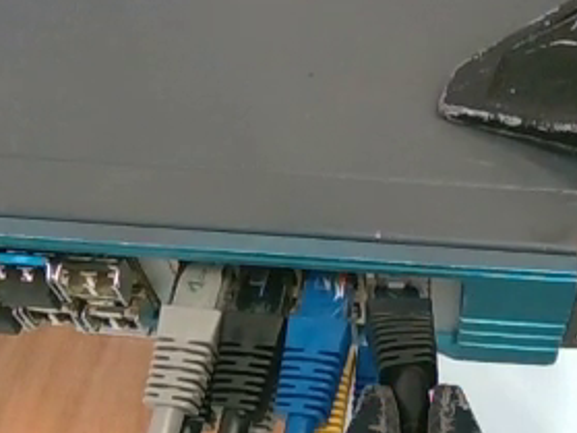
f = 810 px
**Question:** Judge whether the spot at pixel 253,54 lies more than 10 cm away from the camera. True or false?
**Answer:** True

**Question:** Can you tell if the spot at pixel 559,376 is more than 80 cm away from the camera? True or false?
**Answer:** False

**Question:** How far from the camera would you say the spot at pixel 298,402 is?
**Answer:** About 16.5 cm

**Question:** Determine the distance from the spot at pixel 253,54 to the spot at pixel 127,284.
**Answer:** About 6.4 cm

**Question:** What's the length of the vector from the spot at pixel 294,359 to the spot at pixel 336,363?
**Answer:** About 0.9 cm

